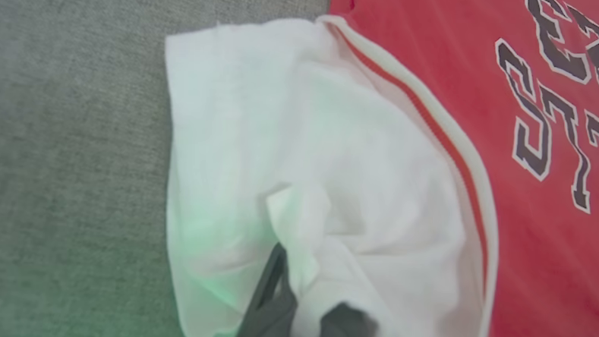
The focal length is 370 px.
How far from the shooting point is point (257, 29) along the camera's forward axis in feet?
0.383

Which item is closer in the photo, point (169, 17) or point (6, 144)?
point (6, 144)

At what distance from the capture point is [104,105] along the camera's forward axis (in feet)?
0.327

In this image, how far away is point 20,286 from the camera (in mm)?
82

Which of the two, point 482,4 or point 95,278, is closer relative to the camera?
point 95,278

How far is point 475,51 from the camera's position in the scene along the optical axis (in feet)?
0.543

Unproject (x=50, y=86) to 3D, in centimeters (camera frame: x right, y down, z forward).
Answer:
(-6.4, -2.1, 9.7)

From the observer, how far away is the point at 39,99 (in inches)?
3.73

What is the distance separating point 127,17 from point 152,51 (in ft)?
0.043

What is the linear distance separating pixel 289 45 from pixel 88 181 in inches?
2.68

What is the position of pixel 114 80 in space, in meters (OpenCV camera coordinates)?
(-0.050, -0.024, 0.103)

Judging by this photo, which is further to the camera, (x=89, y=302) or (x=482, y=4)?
(x=482, y=4)

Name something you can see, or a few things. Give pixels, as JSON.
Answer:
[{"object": "white sleeve", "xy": [294, 153]}]

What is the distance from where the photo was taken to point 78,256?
8.7 cm

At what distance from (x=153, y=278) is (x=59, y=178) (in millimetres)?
33

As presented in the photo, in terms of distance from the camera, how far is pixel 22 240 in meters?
0.085

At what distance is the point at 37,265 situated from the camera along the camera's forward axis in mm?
84
